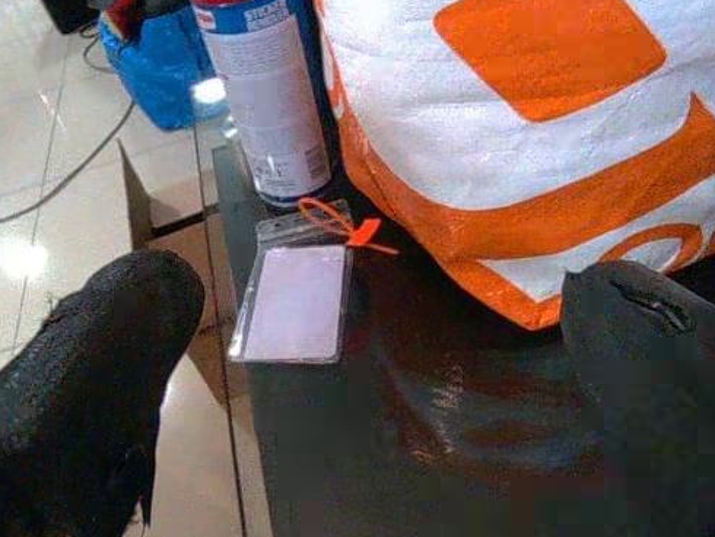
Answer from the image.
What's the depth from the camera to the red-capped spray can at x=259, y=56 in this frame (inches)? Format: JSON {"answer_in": 13.1}
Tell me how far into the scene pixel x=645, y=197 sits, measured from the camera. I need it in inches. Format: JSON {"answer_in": 10.3}
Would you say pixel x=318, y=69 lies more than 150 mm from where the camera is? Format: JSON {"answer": true}
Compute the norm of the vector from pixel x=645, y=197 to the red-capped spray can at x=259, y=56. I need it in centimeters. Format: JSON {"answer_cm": 21.4}
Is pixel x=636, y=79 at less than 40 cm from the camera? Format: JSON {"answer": true}
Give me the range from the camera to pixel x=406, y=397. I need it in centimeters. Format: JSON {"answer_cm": 31.4}
